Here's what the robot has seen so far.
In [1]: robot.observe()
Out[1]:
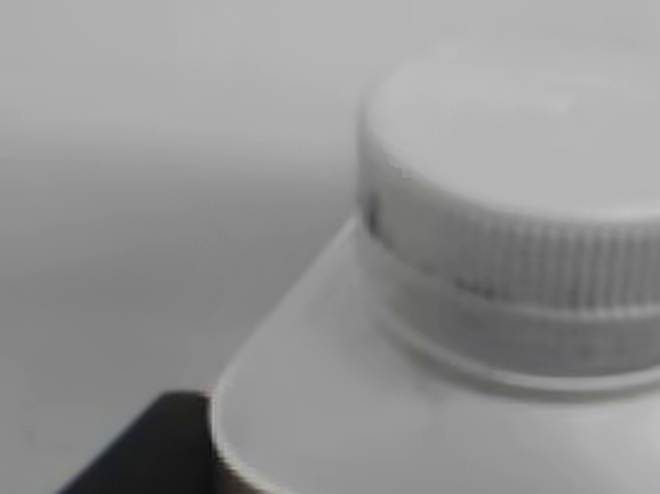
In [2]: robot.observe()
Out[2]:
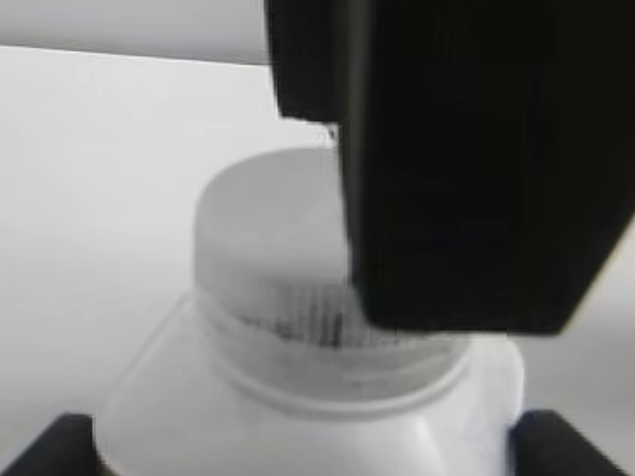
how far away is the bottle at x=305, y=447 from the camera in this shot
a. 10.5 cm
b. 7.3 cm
a.
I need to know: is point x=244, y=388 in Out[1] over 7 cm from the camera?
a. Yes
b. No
a.
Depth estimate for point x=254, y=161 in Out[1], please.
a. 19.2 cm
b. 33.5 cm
b.
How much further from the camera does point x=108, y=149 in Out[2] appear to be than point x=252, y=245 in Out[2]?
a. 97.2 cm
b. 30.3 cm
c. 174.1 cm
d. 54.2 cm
b.
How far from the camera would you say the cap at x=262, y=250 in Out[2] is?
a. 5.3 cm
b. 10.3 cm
b.
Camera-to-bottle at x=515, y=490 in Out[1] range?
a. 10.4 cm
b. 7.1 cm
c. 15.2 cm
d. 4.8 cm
a.
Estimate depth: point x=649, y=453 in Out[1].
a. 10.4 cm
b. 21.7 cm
a.
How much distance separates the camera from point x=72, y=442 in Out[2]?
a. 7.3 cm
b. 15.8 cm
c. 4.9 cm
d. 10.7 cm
d.
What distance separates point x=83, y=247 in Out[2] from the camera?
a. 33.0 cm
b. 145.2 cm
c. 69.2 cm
a.
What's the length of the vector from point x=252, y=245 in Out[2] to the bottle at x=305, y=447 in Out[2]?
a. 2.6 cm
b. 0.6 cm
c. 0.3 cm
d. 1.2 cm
a.
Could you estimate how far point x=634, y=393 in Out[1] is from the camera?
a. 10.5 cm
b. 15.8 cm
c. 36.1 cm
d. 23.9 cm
a.
